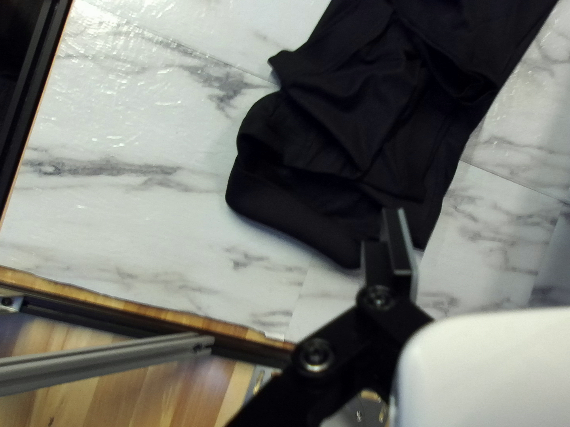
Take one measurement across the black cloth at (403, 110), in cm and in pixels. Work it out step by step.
Physical size ≈ 22.4 cm
Edges: (294, 51), (465, 143)
Apparent size = √((465 - 294)² + (143 - 51)²) = 194 px
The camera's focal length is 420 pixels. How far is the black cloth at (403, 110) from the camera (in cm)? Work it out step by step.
Distance = focal length · physical size / apparent size = 420 · 22.4 / 194 = 48.5 cm
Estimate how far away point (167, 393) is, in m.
0.47
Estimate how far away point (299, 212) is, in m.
0.45
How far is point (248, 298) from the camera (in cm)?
47.4
